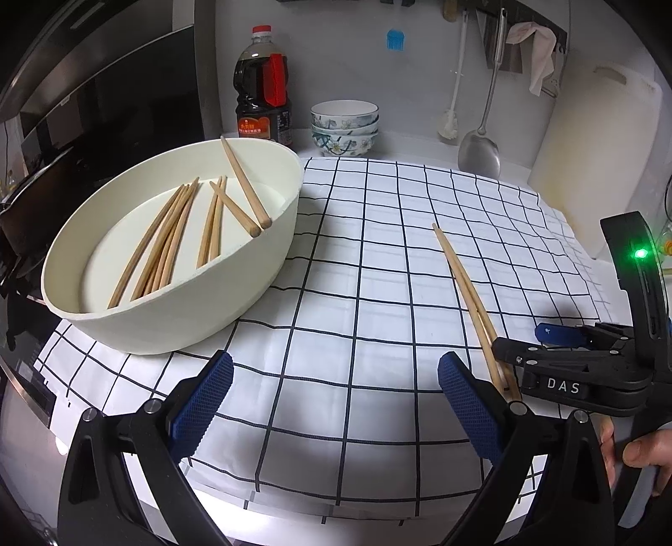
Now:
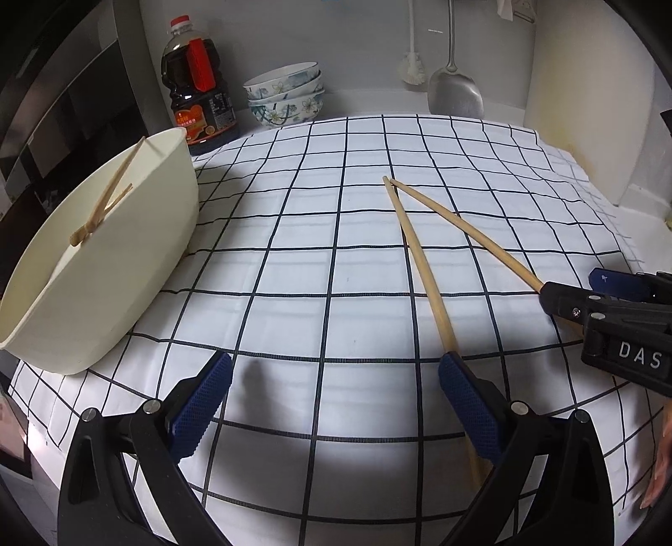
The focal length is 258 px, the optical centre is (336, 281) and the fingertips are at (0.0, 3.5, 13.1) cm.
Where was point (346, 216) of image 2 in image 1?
[410, 250]
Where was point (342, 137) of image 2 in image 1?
[394, 180]
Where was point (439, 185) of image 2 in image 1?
[468, 235]
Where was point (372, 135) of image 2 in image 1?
[417, 183]
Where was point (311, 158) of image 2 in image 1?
[372, 195]
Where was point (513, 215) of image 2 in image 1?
[516, 263]
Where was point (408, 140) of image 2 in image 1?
[444, 192]
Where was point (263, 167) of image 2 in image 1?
[332, 194]
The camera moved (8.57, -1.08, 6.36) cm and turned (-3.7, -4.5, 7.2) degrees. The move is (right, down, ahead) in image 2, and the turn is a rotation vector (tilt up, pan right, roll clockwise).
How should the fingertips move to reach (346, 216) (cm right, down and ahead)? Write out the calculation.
Match in image 1: (410, 250)
Lens distortion: small
With the camera's turn undone = (410, 250) rotated by (3.7, 4.5, -7.2) degrees = (428, 221)
Parallax in x = 428 − 346 = 82 px
Pixels from centre = 428 − 336 = 92 px
Depth = (focal length × move right − pixels from centre × move ahead) / parallax = (258 × 8.57 − 92 × 6.36) / 82 = (2211.06 − 585.12) / 82 = 1625.94 / 82 = 19.8 cm
Right of the camera = (x − centre x) × depth / focal length = (346 − 336) × 19.8 / 258 = 0.8 cm
Down from the camera = (y − centre y) × depth / focal length = (216 − 281) × 19.8 / 258 = -5.0 cm
Offset = (right, down, depth) − fingertips = (0.8, -5.0, 19.8) − (0.0, 3.5, 13.1) = (0.8, -8.5, 6.7) cm
Between the fingers? no
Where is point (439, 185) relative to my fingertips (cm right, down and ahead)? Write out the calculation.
Match in image 1: (468, 235)
Lens distortion: too large to triangulate
Depth ≈ 20.8 cm
Right of the camera ≈ 9.4 cm
Down from the camera ≈ -8.7 cm
Offset = (right, down, depth) − fingertips = (9.4, -8.7, 20.8) − (0.0, 3.5, 13.1) = (9.4, -12.2, 7.7) cm
Between the fingers? no
